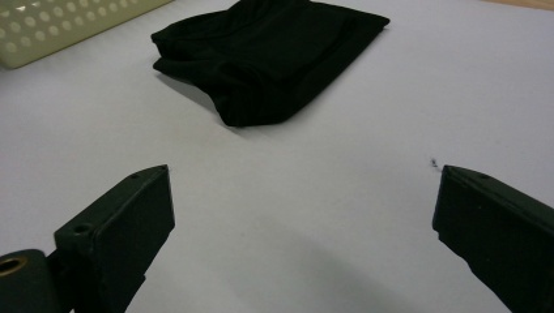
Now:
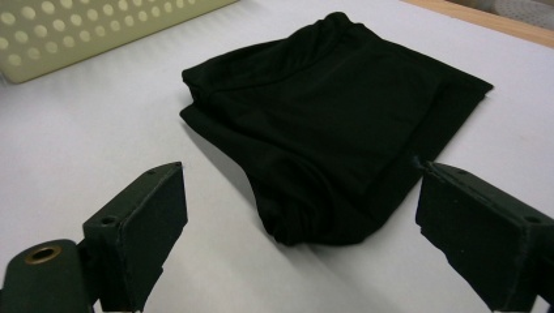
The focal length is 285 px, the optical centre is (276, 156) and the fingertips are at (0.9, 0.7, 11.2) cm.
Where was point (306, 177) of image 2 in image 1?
[244, 73]
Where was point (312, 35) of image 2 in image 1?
[252, 3]
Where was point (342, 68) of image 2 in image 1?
[275, 20]
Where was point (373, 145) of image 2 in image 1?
[296, 60]
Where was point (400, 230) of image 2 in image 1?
[319, 109]
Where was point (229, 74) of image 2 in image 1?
[187, 32]
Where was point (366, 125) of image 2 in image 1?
[291, 50]
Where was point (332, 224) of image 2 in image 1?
[263, 98]
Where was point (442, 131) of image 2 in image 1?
[349, 50]
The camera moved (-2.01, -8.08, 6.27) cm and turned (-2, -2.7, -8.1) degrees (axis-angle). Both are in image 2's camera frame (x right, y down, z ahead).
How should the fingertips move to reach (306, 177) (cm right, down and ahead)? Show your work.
Match in image 1: (244, 73)
Lens distortion: small
Without the rotation = (244, 73) rotated by (2, 2.7, 8.1) degrees = (270, 60)
Parallax in y = 60 − 177 = -117 px
Pixels from centre = 60 − 156 = -96 px
Depth = (focal length × move down − pixels from centre × move ahead) ÷ parallax = (285 × (-8.08) − (-96) × 6.27) ÷ (-117) = (-2302.8 − (-601.92)) ÷ (-117) = -1700.88 ÷ (-117) = 14.5 cm
Right of the camera = (x − centre x) × depth ÷ focal length = (306 − 276) × 14.5 ÷ 285 = 1.5 cm
Down from the camera = (y − centre y) × depth ÷ focal length = (177 − 156) × 14.5 ÷ 285 = 1.1 cm
Offset = (right, down, depth) − fingertips = (1.5, 1.1, 14.5) − (0.9, 0.7, 11.2) = (0.6, 0.4, 3.3) cm
Between the fingers? no
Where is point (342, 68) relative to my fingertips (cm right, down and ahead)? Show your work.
Match in image 1: (275, 20)
Lens distortion: small
Without the rotation = (275, 20) rotated by (2, 2.7, 8.1) degrees = (309, 9)
Parallax in y = 9 − 68 = -59 px
Pixels from centre = 9 − 156 = -147 px
Depth = (focal length × move down − pixels from centre × move ahead) ÷ parallax = (285 × (-8.08) − (-147) × 6.27) ÷ (-59) = (-2302.8 − (-921.69)) ÷ (-59) = -1381.11 ÷ (-59) = 23.4 cm
Right of the camera = (x − centre x) × depth ÷ focal length = (342 − 276) × 23.4 ÷ 285 = 5.4 cm
Down from the camera = (y − centre y) × depth ÷ focal length = (68 − 156) × 23.4 ÷ 285 = -7.2 cm
Offset = (right, down, depth) − fingertips = (5.4, -7.2, 23.4) − (0.9, 0.7, 11.2) = (4.5, -7.9, 12.2) cm
Between the fingers? no
